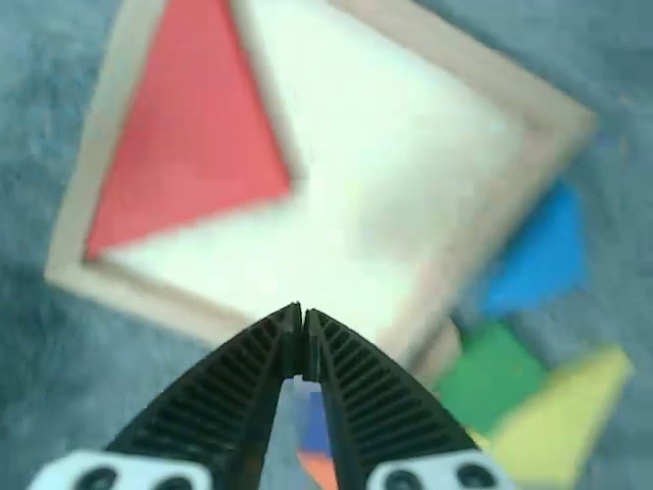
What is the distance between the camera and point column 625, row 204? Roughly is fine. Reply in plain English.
The distance from the camera to point column 625, row 204 is 6 in.
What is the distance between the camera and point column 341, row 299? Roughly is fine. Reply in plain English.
The distance from the camera to point column 341, row 299 is 7 in.
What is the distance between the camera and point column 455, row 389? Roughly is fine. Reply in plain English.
The distance from the camera to point column 455, row 389 is 7 in.
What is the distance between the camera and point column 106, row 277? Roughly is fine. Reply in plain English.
The distance from the camera to point column 106, row 277 is 7 in.
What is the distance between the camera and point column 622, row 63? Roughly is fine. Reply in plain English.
The distance from the camera to point column 622, row 63 is 5 in.
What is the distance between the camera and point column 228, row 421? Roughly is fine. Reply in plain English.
The distance from the camera to point column 228, row 421 is 3 in.
